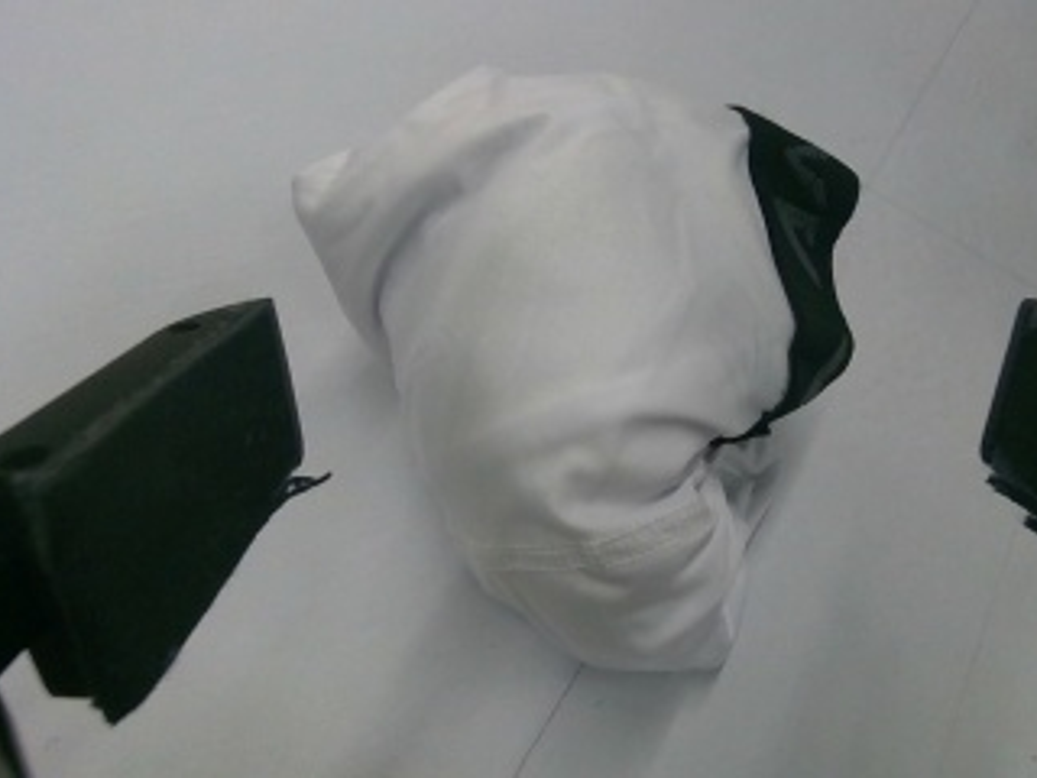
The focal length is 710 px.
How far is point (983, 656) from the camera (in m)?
0.197
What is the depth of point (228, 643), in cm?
16.8
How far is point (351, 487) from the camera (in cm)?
18.9
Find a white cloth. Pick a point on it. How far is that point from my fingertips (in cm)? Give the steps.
Where the fingertips would meet: pixel (624, 358), depth ≈ 10.8 cm
White cloth: pixel (539, 231), depth ≈ 13.7 cm
Forward = object depth - fingertip depth = 13.7 - 10.8 = 2.9 cm
Right of the fingertips ≈ -1.5 cm
Down from the fingertips ≈ -2.6 cm
Straight-line distance = √(forward² + right² + down²) = √(2.9² + (-1.5)² + (-2.6)²) = 4.2 cm
